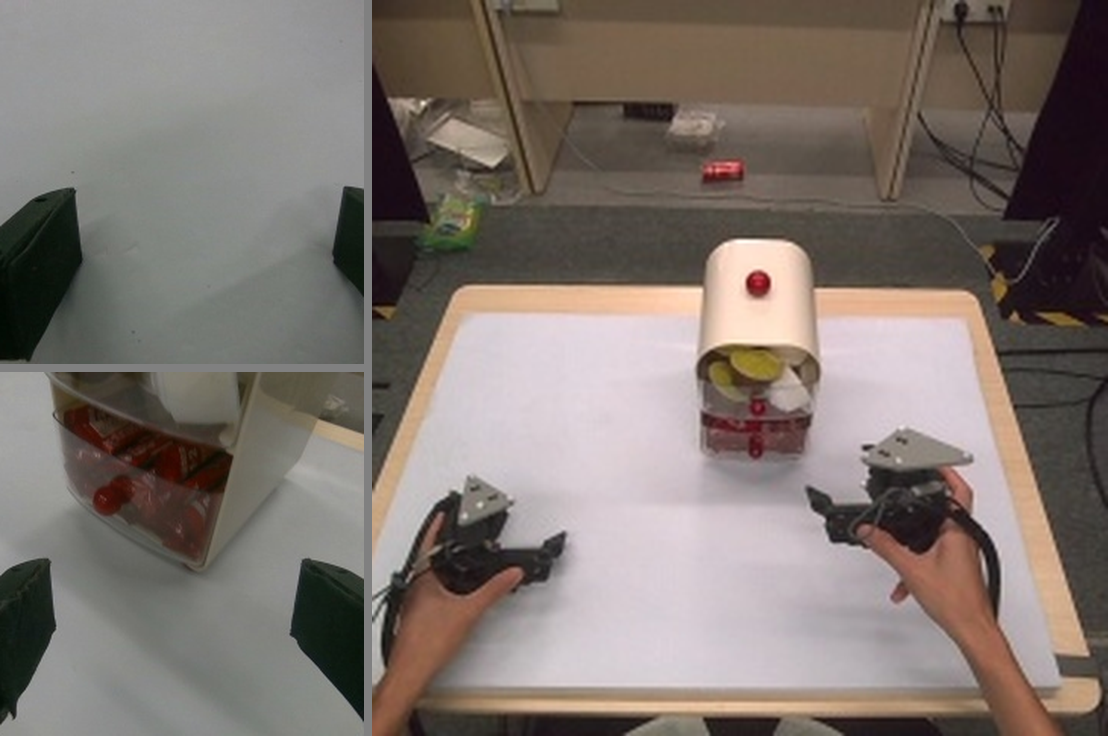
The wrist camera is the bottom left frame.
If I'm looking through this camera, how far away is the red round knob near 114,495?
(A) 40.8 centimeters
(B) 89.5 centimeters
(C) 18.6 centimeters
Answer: C
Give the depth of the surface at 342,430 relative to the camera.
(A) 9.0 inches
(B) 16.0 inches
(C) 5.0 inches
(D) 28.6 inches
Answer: B
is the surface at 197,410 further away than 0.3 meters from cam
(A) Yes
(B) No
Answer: B
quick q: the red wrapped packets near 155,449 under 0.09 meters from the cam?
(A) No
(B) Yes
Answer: A
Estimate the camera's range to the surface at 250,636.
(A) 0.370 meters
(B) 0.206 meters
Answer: B
